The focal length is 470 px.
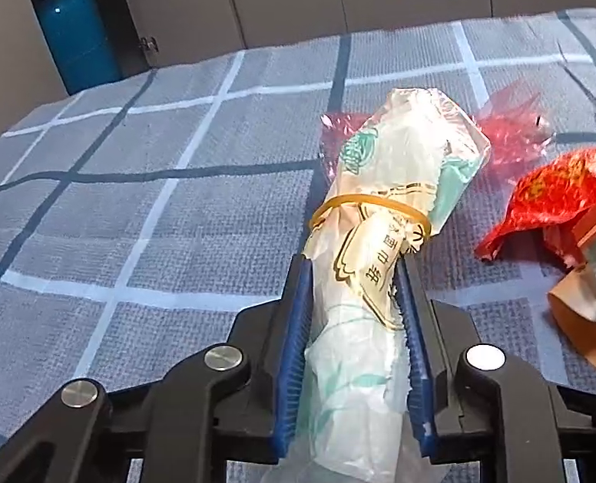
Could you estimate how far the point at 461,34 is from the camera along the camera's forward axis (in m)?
0.361

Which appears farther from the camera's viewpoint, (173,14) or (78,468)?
(173,14)

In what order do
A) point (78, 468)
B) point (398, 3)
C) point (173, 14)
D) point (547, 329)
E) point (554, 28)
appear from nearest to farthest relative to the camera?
point (78, 468), point (547, 329), point (554, 28), point (398, 3), point (173, 14)

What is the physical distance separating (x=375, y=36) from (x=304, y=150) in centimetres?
17.0

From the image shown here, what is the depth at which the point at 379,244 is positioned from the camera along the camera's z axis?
115mm

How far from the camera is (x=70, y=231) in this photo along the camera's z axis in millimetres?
295

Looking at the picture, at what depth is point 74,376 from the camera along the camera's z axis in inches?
8.23

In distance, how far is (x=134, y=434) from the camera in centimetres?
7.3

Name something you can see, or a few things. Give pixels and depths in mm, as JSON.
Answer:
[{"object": "blue checked tablecloth", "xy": [119, 224], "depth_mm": 291}, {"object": "red wrapper", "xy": [549, 193], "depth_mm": 182}]

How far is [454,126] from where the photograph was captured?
15.2 centimetres

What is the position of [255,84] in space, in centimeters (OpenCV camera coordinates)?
(-3.8, -13.2, 38.7)

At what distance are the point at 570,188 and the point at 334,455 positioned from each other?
151 mm

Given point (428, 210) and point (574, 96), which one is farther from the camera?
point (574, 96)

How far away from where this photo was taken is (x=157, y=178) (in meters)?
0.319

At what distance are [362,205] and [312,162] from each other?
168 mm

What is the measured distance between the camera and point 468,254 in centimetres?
20.8

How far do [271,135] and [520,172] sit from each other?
0.171 meters

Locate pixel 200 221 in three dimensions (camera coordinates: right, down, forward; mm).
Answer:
(-57, -11, 274)
